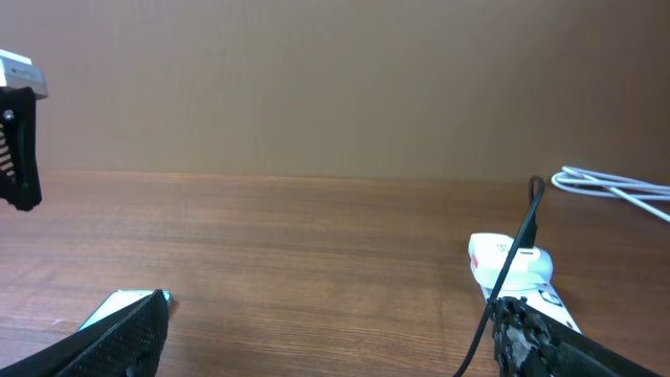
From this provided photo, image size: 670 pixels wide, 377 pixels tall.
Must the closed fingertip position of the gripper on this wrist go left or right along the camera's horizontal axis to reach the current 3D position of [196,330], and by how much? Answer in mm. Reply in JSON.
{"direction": "left", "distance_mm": 129}

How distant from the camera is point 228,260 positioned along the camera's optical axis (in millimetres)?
422

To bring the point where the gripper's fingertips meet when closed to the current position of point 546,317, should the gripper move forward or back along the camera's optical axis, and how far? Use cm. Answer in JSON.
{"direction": "back", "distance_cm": 1.7}

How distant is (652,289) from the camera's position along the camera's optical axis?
1.193 ft

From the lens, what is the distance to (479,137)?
1.947 feet

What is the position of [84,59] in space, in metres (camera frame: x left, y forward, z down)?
(0.448, 0.608, -0.232)

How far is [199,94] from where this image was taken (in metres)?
0.61

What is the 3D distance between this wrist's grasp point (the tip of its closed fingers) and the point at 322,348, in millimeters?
236

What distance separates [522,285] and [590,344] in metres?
0.30

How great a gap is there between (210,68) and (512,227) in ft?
1.80

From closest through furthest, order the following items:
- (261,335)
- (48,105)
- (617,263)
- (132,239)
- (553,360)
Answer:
1. (553,360)
2. (261,335)
3. (617,263)
4. (132,239)
5. (48,105)

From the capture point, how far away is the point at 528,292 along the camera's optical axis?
32.4 cm

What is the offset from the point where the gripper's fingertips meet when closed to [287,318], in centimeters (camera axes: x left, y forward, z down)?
(4.4, 24.0, 9.5)

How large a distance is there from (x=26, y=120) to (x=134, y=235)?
0.939ft

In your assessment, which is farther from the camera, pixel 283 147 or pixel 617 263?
pixel 283 147

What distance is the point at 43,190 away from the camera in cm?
61.4

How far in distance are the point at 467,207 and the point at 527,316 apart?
0.48m

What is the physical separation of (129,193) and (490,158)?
648 millimetres

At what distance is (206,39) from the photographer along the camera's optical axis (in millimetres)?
571

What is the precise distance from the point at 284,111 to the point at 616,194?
22.72 inches

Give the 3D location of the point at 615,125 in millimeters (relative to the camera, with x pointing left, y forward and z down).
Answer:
(-473, 562, -104)

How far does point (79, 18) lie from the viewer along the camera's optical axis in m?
0.58

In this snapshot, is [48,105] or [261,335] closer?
[261,335]

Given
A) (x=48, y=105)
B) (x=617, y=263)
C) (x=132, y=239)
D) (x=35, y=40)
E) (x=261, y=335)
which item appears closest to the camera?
(x=261, y=335)

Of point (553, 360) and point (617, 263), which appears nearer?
point (553, 360)

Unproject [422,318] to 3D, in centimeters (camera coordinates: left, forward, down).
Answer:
(-8.9, 33.2, 12.9)

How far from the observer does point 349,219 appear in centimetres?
50.6
